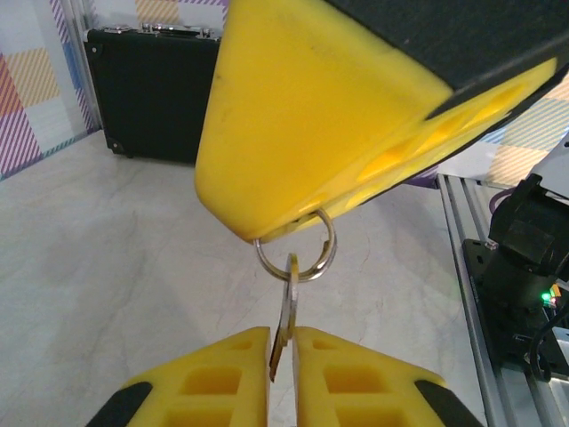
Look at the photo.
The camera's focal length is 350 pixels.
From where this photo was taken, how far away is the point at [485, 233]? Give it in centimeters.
52.4
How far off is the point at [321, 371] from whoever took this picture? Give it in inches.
2.6
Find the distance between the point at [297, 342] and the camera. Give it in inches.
3.1
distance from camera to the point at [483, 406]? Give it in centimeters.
30.9
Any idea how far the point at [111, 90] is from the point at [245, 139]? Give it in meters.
0.610
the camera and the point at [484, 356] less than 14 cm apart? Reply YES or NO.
NO
